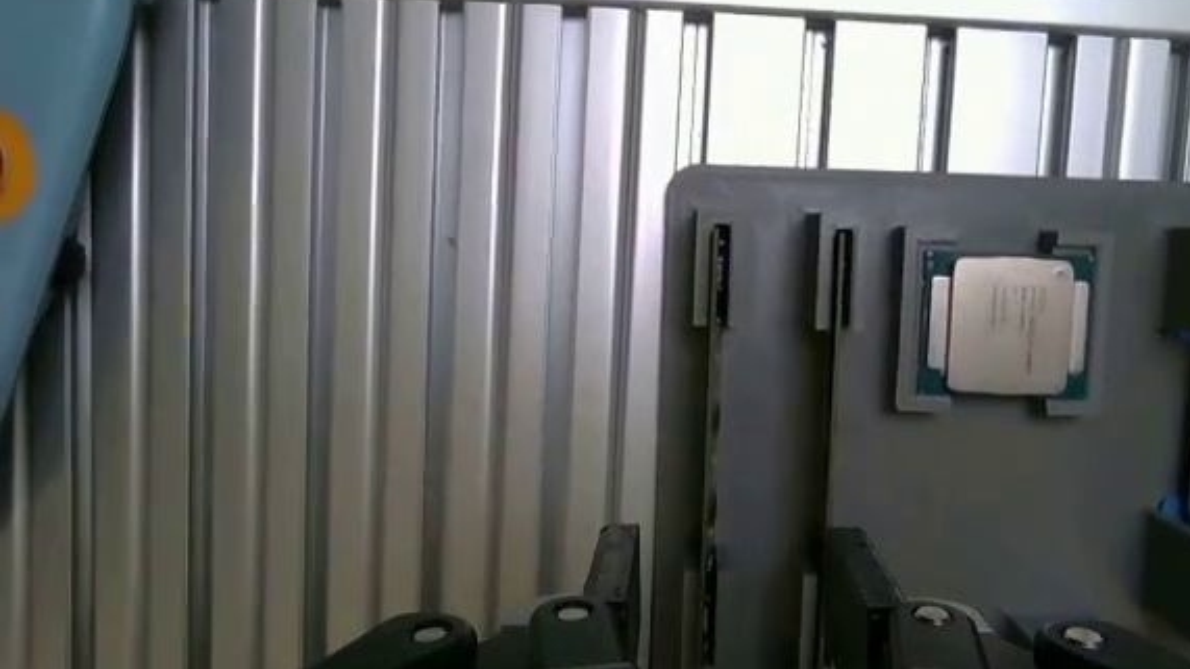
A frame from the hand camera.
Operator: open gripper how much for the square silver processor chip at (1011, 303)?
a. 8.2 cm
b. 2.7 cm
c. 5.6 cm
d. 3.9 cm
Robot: d
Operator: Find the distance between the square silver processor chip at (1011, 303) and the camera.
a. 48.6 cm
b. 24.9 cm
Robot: b
